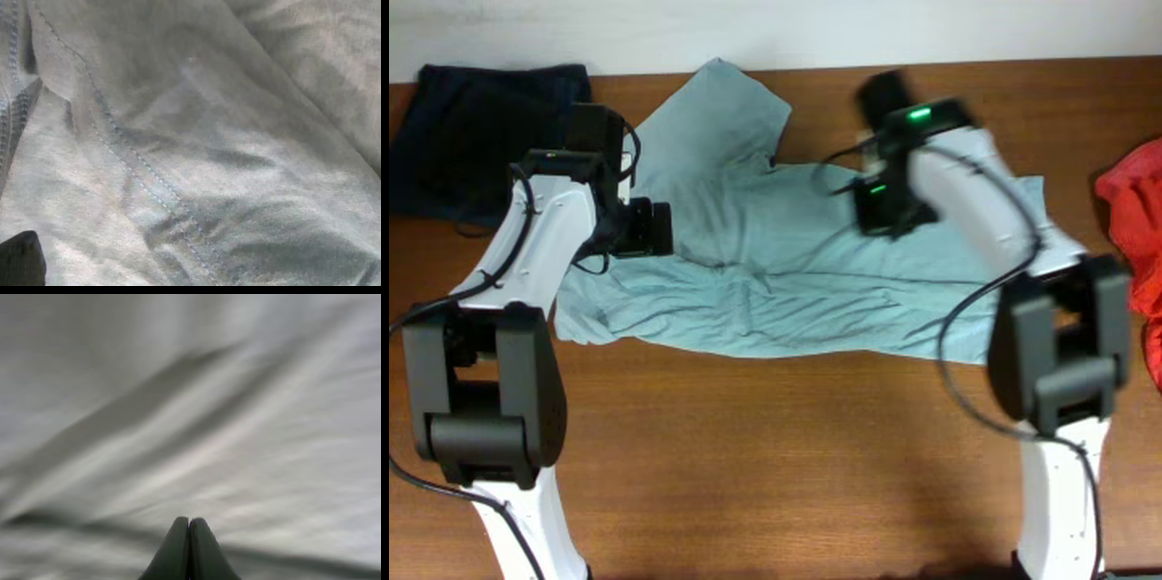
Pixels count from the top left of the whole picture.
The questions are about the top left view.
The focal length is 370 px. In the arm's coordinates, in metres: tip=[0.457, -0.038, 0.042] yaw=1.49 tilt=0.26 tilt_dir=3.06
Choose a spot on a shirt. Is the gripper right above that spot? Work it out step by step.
Shirt: pixel (295, 117)
Where the gripper would land: (224, 192)
Offset right in the image: about 0.024 m
Offset up in the image: about 0.027 m
Image right, in the arm's axes = (cos(yaw), sin(yaw)) = (cos(1.49), sin(1.49)) = (0.081, 0.997)
Image up, in the arm's axes = (-sin(yaw), cos(yaw)) = (-0.997, 0.081)
Move = offset right * image right + offset up * image up = 0.024 * (0.081, 0.997) + 0.027 * (-0.997, 0.081) = (-0.025, 0.026) m
New position = tip + move = (0.457, -0.038) + (-0.025, 0.026) = (0.432, -0.012) m
Length of the move = sqrt((-0.025)^2 + 0.026^2) = 0.036 m
Lined up (within 0.02 m)? 0.036 >= 0.02, so no
